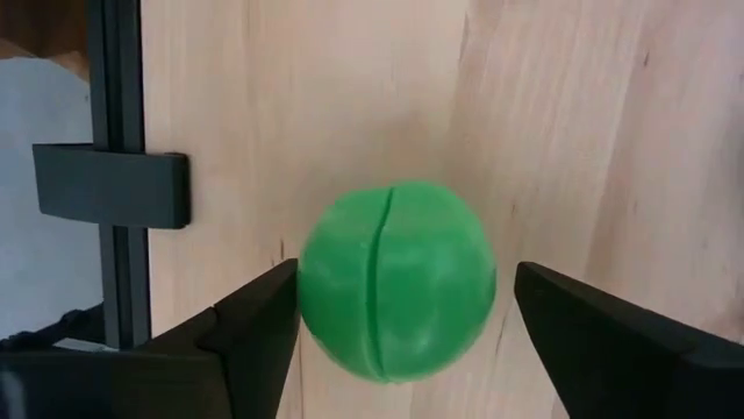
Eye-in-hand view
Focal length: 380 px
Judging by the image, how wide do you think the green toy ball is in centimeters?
4.7 centimeters
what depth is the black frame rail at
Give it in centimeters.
12.4 centimeters
